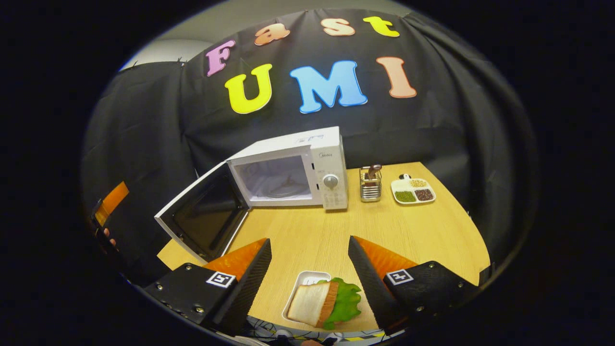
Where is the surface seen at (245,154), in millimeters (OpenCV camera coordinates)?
(-216, -83, 489)

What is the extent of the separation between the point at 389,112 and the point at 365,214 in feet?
1.89

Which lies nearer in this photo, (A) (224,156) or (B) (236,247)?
(B) (236,247)

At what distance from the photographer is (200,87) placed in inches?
27.20

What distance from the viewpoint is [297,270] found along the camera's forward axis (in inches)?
11.87

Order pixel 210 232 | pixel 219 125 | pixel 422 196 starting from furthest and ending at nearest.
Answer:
pixel 219 125, pixel 422 196, pixel 210 232

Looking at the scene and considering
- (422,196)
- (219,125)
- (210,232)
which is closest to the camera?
(210,232)

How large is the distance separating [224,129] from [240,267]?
966 mm

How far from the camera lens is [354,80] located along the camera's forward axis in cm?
59.7

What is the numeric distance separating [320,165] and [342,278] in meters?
0.33

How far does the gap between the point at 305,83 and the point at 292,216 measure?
70.3 cm

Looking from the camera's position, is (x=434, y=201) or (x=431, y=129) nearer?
(x=434, y=201)

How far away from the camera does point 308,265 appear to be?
313 millimetres

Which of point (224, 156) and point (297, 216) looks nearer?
point (297, 216)

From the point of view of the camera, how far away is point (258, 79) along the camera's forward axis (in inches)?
26.13

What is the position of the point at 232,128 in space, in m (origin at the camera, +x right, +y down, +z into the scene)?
(-0.462, -0.333, 0.810)

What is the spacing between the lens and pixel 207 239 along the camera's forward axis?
324mm

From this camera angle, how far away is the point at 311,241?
0.39 m

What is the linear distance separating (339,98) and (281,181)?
1.737ft

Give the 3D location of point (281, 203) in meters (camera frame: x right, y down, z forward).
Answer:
(-0.102, 0.111, 0.554)

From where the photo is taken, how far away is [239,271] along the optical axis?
0.260ft

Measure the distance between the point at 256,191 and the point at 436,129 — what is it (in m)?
0.96

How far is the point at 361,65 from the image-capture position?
1.797 feet
